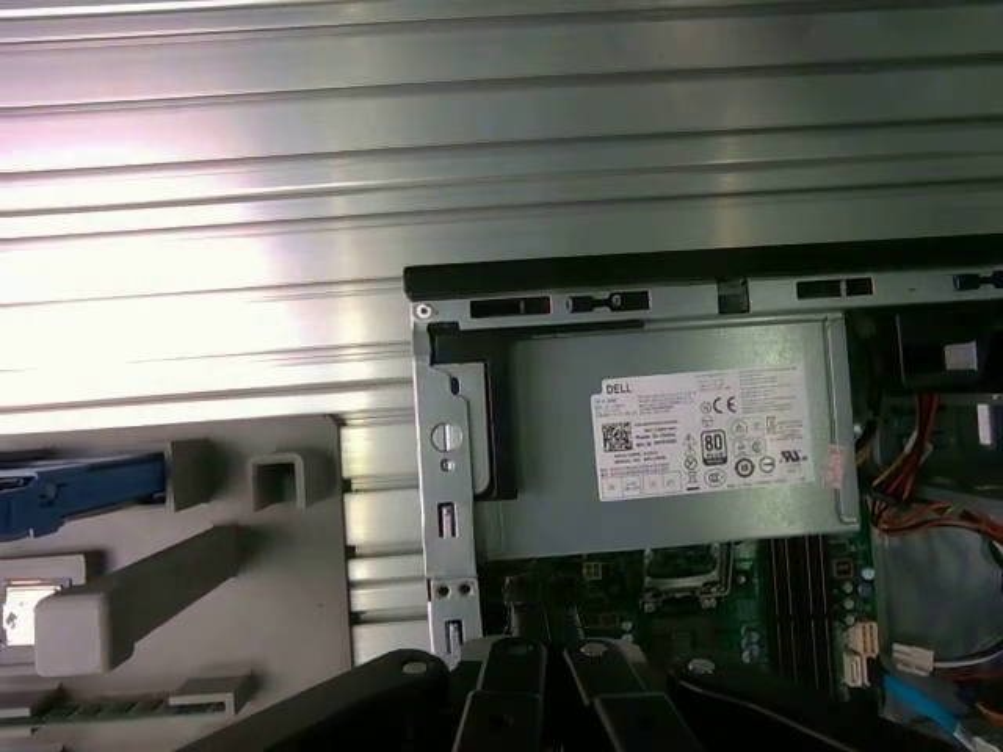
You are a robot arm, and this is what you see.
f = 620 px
(1) How long is the white sticker located at (698, 431) at its longest point?
A) 77 millimeters
B) 137 millimeters
C) 242 millimeters
D) 429 millimeters
Solution: A
(2) open gripper how much for the white sticker located at (698, 431)?
A) 198 millimeters
B) 42 millimeters
C) 19 millimeters
D) 91 millimeters
Solution: B
(3) Which is the closer of the two, the white sticker located at (698, 431) or the grey fixture located at (202, 549)?
A) the white sticker
B) the grey fixture
Solution: A
